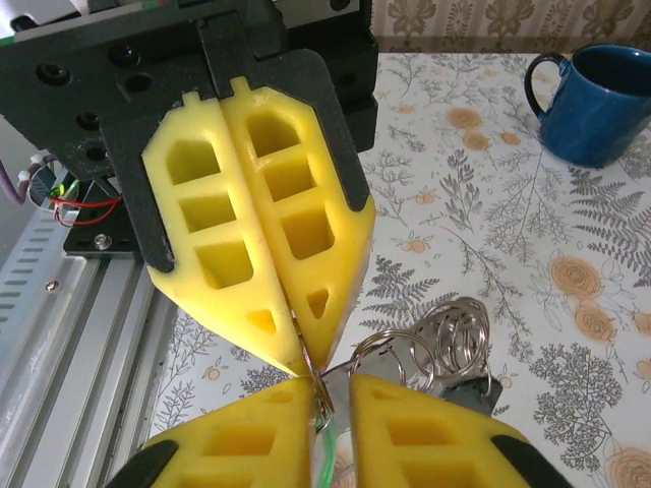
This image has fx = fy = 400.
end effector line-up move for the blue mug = right by 9.5 inches, up by 1.4 inches
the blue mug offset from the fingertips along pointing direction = 11.5 inches
